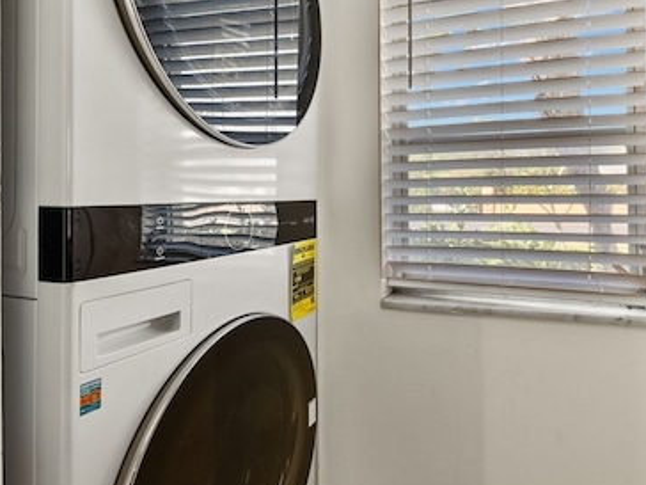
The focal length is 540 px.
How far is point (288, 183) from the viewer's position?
1.16 metres

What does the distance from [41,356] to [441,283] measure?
0.88 metres

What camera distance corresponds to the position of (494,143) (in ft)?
4.04

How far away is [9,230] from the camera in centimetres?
74

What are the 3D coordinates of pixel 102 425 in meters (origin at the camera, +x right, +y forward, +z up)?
(-0.28, 0.76, -0.23)

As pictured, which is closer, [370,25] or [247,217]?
[247,217]

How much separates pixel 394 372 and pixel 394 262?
0.92 ft

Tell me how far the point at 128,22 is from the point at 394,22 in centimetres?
78

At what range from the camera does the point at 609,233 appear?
114 cm

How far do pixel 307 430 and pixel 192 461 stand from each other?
38cm

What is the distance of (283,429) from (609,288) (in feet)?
2.54

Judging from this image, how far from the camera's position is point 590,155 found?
113cm

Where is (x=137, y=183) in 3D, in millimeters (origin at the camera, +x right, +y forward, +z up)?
(-253, 781, 84)

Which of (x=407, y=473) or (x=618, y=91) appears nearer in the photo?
(x=618, y=91)

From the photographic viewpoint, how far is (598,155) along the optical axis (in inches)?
44.4

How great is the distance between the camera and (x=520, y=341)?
1237mm

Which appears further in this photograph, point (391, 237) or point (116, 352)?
point (391, 237)

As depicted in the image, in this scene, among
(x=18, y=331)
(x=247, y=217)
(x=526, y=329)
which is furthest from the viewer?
(x=526, y=329)

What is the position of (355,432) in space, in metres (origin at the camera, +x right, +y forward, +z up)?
(0.09, 1.46, -0.49)

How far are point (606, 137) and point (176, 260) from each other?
3.03 feet

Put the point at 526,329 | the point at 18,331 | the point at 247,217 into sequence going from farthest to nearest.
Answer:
1. the point at 526,329
2. the point at 247,217
3. the point at 18,331

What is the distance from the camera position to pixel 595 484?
1.19m

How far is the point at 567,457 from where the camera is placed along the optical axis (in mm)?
1210
